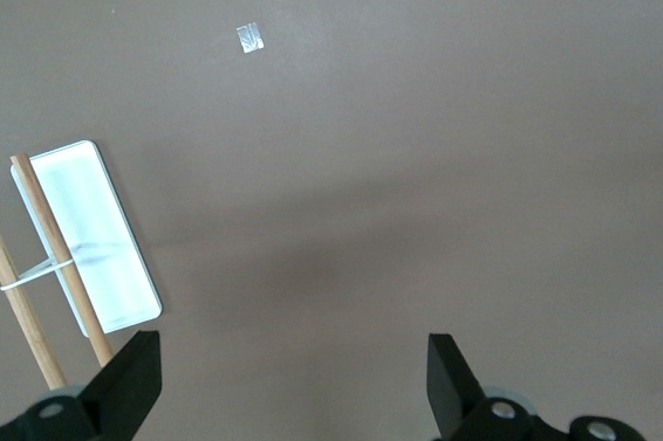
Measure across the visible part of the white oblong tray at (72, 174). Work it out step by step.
Physical span ≈ 24.0 cm
Opposite edges: (61, 147), (134, 324)
Span in pixels = √((134 − 61)² + (324 − 147)²) = 191 px
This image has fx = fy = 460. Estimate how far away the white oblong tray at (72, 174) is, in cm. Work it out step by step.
Depth = focal length × physical span ÷ span in pixels = 460 × 24.0 ÷ 191 = 57.8 cm
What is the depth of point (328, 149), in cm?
55.9
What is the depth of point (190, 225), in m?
0.57
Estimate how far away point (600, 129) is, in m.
0.57
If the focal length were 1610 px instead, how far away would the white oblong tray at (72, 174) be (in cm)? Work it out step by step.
Depth = focal length × physical span ÷ span in pixels = 1610 × 24.0 ÷ 191 = 202.3 cm
